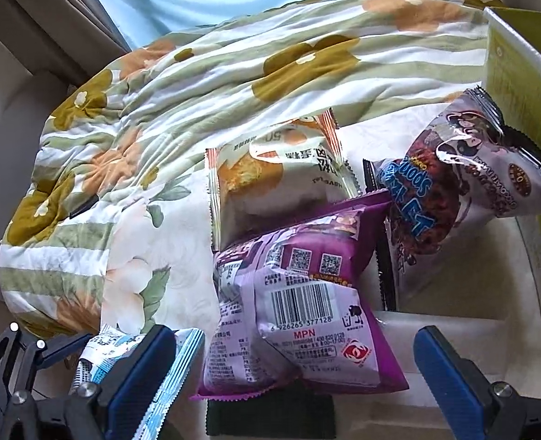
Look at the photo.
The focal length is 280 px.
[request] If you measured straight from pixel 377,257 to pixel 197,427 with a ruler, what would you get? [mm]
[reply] 191 millimetres
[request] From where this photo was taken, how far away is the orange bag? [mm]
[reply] 184 millimetres
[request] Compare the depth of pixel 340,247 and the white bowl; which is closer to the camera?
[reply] not found
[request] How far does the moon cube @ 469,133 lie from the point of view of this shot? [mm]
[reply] not in frame
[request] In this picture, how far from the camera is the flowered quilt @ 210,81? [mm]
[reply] 725 millimetres
